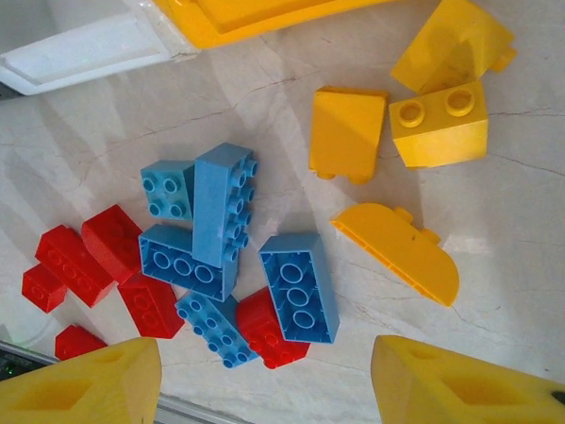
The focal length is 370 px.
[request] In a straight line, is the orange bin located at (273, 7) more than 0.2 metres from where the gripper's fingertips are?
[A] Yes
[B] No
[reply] [B]
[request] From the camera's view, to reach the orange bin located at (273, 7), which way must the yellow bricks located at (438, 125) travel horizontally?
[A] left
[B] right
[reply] [A]
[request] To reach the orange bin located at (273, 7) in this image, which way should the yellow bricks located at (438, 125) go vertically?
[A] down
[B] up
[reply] [B]
